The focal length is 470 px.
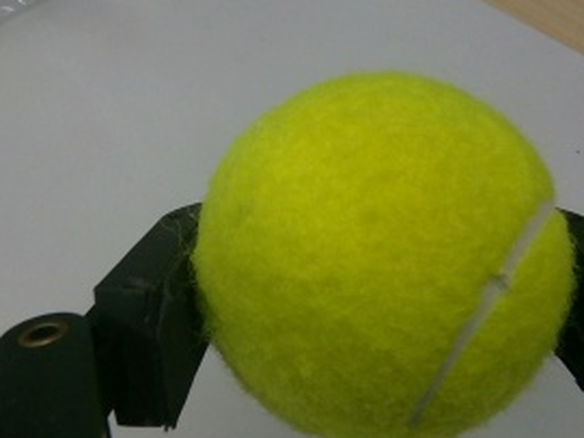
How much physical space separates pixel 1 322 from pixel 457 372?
8.13 inches

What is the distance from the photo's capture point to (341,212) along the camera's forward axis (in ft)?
0.21

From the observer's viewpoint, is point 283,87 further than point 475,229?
Yes

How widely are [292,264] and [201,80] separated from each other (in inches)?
8.90

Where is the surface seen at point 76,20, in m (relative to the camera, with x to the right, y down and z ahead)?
(-0.134, -0.124, 0.299)

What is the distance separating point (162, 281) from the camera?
0.07m

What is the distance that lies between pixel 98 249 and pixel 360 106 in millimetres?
184

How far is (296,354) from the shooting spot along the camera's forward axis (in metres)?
0.07

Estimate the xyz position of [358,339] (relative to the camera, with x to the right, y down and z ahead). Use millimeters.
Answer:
(9, 16, 63)

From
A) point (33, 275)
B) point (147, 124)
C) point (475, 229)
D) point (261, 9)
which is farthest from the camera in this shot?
point (261, 9)

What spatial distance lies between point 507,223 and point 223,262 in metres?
0.04

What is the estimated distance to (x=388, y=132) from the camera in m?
0.07

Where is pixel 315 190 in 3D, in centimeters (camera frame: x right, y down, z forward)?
(0.3, -0.4, 6.6)

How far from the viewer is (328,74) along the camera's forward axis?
26.6 centimetres

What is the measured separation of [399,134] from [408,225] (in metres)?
0.01

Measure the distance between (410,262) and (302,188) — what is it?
0.059 ft

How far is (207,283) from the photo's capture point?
7.8 cm

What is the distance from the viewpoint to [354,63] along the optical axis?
10.56 inches

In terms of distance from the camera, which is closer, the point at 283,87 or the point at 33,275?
the point at 33,275

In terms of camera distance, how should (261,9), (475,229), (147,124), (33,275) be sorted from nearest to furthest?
1. (475,229)
2. (33,275)
3. (147,124)
4. (261,9)

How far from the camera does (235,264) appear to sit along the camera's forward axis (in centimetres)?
7.1

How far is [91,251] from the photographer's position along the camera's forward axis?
0.728 ft

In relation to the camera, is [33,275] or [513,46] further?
[513,46]
